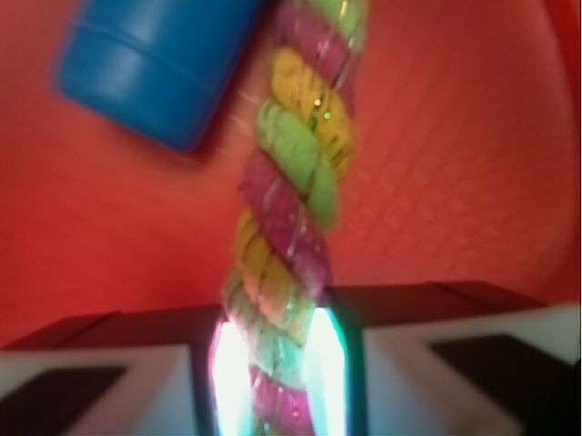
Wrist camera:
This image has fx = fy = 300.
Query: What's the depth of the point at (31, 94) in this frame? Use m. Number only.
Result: 0.087
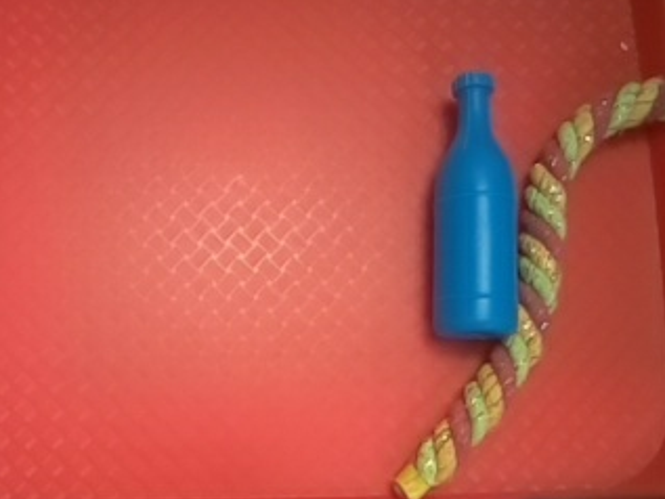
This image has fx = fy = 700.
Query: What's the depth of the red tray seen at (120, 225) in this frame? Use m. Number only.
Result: 0.288
